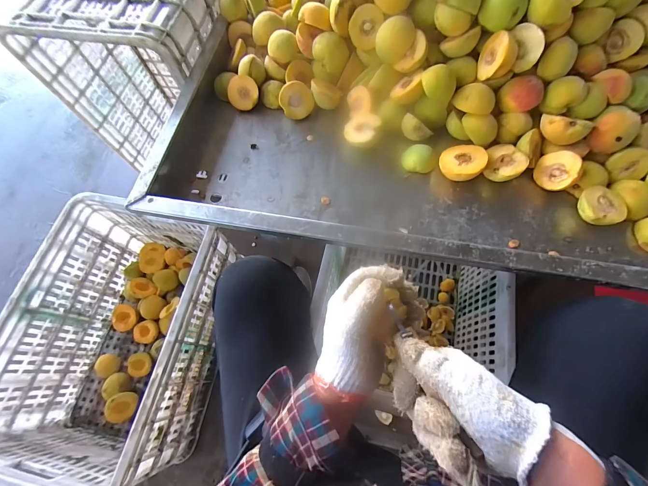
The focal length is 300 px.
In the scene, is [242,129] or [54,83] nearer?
[242,129]

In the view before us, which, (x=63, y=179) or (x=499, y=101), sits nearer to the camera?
(x=499, y=101)

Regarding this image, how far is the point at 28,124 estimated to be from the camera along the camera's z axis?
1103mm

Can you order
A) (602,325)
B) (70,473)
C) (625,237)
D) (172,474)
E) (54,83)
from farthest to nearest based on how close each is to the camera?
(172,474) > (54,83) > (70,473) > (625,237) > (602,325)

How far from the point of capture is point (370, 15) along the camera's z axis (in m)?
0.491

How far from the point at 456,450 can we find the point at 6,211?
1424 mm

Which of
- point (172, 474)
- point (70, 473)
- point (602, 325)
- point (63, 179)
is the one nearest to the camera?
point (602, 325)

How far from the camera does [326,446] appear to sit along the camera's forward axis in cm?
27.1

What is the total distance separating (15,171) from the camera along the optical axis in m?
1.012

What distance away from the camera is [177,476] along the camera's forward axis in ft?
2.387

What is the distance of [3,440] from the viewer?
59.3 centimetres

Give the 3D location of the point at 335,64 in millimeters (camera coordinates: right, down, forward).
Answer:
(20, -318, 535)

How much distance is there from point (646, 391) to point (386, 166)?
43.1 centimetres

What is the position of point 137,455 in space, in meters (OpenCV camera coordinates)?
(-0.316, 0.360, 0.510)

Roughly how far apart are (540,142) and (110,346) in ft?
3.589

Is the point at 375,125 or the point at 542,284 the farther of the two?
the point at 542,284

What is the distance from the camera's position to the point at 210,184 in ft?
1.734

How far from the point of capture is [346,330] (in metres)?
0.280

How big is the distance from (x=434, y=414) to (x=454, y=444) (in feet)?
0.077

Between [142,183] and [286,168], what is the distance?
229mm

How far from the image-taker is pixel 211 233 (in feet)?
2.088

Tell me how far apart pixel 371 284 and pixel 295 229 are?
6.86 inches

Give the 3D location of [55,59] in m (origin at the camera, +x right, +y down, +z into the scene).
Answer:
(-0.566, -0.387, 0.633)
